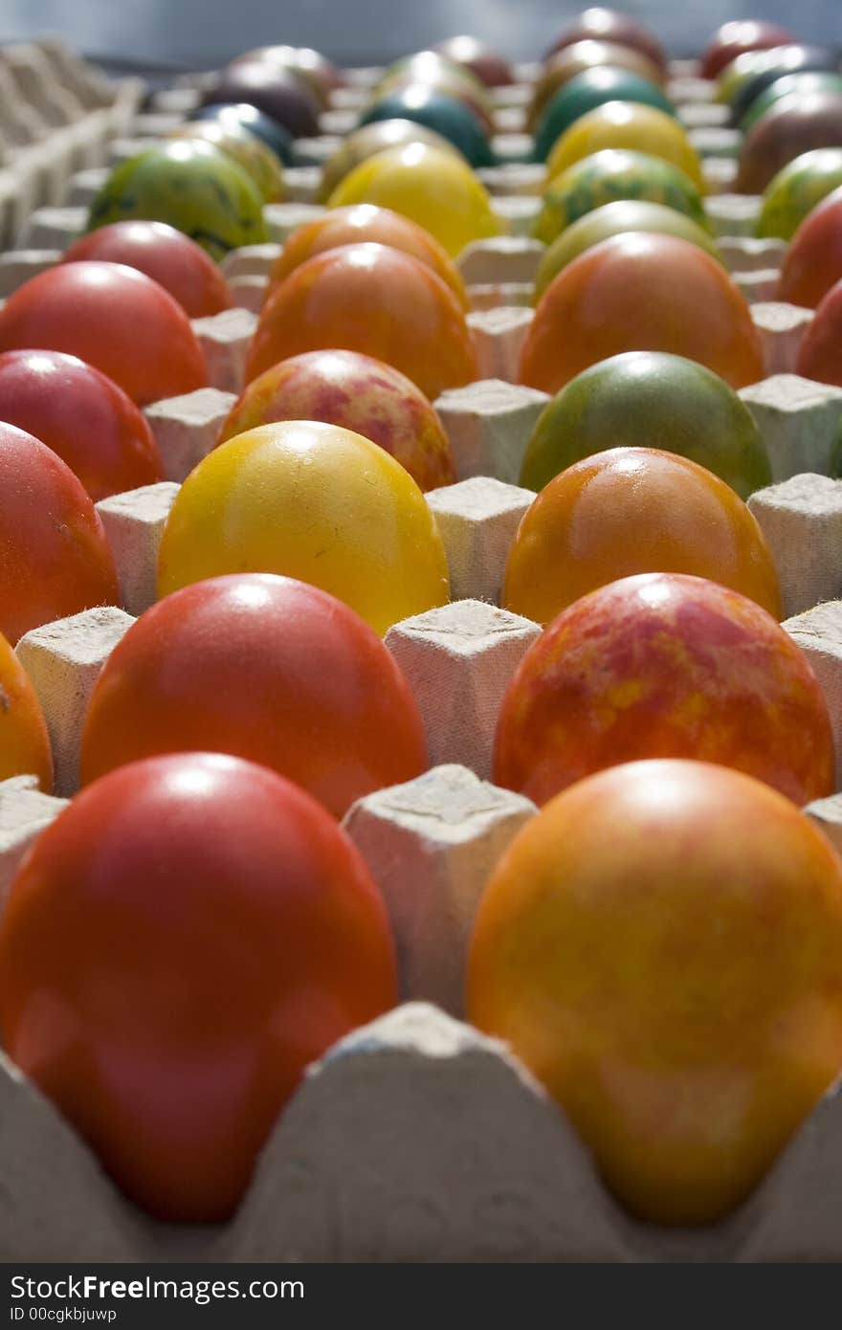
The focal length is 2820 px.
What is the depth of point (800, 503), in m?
0.488
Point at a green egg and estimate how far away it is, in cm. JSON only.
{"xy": [185, 196], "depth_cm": 68.4}
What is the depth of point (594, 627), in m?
0.402
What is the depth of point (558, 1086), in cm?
34.8
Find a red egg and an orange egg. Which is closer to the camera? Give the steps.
Red egg: pixel (262, 685), depth ≈ 39.3 cm
Orange egg: pixel (633, 534), depth ≈ 44.1 cm
Depths: 39.3 < 44.1
Closer to the camera: red egg
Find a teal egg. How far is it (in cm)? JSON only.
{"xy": [590, 99], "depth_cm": 80.4}
